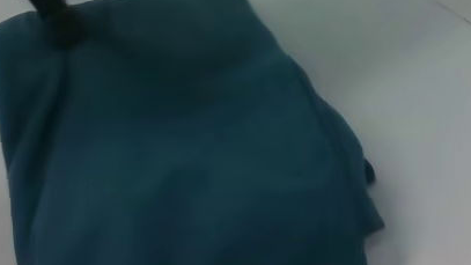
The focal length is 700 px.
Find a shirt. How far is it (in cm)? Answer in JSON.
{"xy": [181, 166], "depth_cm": 42.6}
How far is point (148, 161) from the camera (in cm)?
42.9
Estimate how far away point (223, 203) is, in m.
0.404
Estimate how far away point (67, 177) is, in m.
0.424
